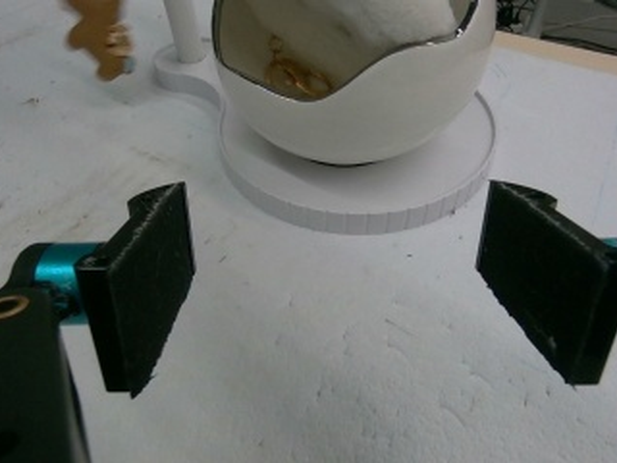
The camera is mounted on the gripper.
camera range to the white egg-shaped bowl at [357, 116] - 174 mm
true distance the white egg-shaped bowl at [357, 116] to the small gold trinket at [290, 74] - 102 mm
camera-to-small gold trinket at [290, 74] distance - 258 mm
greater camera distance (the point at [41, 444], the point at [521, 334]) - the point at [521, 334]
the point at [245, 377] distance from viewpoint - 167 mm
the point at [108, 406] observed depth - 161 mm
